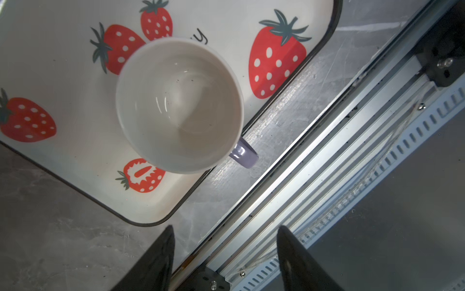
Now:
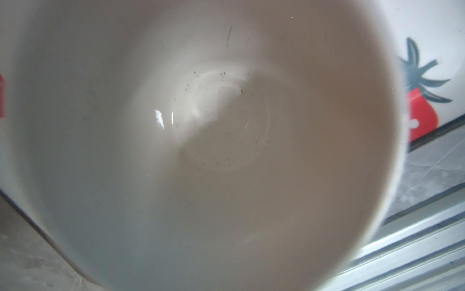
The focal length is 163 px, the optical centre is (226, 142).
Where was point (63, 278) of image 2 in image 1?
[117, 237]
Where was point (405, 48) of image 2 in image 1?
[275, 15]
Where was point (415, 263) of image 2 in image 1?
[341, 150]
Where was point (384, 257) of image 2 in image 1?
[320, 152]
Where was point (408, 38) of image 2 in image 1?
[275, 9]
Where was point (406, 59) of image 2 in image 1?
[278, 21]
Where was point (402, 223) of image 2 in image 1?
[323, 125]
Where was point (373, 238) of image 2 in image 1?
[308, 142]
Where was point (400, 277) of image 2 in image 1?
[335, 163]
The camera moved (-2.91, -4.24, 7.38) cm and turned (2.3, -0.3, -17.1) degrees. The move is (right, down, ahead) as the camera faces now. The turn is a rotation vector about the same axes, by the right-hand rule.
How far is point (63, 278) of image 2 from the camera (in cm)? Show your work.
Match in image 1: (117, 237)
Lens distortion: small, but non-square pixels can throw off triangulation
Estimated depth ≈ 16.9 cm
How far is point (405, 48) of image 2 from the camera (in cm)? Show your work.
Match in image 1: (275, 15)
Lens distortion: small, but non-square pixels can throw off triangulation
Estimated depth ≈ 10.7 cm
